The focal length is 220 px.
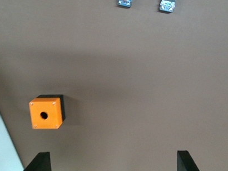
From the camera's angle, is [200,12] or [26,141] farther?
[26,141]

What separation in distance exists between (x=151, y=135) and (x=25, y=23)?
0.479m

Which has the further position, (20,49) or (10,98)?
(10,98)

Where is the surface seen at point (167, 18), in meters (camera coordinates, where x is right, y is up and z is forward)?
(0.141, 0.176, 0.550)

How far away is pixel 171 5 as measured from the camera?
0.515 m

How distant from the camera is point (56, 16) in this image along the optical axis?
0.579 metres

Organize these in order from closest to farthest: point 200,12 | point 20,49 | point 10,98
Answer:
1. point 200,12
2. point 20,49
3. point 10,98

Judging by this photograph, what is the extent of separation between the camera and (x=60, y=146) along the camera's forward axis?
2.249 feet

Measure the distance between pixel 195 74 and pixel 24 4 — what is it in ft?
1.638

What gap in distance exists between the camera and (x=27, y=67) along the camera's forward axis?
0.626m

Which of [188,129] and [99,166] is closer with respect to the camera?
[188,129]

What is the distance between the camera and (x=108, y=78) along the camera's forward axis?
611 mm

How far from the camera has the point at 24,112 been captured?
665 mm

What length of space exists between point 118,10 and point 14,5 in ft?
0.913

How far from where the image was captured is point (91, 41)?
58.7 centimetres

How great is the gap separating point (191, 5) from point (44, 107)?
18.53 inches

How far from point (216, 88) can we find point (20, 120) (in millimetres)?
584

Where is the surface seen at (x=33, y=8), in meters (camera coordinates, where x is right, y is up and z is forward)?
(-0.215, 0.208, 0.580)

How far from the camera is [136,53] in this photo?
0.584m

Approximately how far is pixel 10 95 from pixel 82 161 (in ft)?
0.975

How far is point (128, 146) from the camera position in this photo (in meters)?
0.662

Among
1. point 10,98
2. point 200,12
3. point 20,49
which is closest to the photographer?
point 200,12

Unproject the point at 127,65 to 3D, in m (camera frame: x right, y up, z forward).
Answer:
(0.039, 0.056, 0.595)
